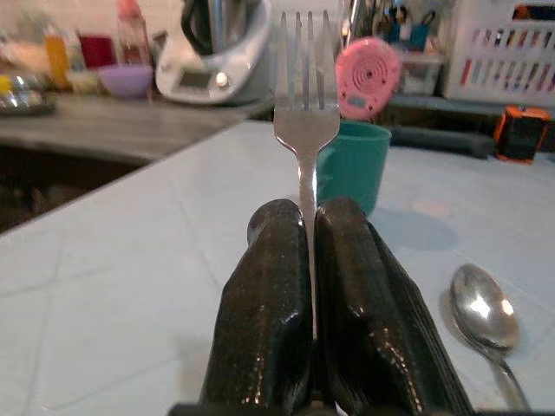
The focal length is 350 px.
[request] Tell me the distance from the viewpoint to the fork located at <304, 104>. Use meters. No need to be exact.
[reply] 0.12 m or so.
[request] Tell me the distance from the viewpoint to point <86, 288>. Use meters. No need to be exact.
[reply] 0.23 m or so.
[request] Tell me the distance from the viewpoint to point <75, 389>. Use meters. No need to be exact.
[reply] 0.17 m or so.
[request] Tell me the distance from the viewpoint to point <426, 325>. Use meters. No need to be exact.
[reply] 0.06 m or so.
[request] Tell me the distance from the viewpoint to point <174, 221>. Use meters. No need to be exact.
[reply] 0.33 m or so.
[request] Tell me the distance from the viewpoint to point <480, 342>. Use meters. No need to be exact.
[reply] 0.21 m or so.
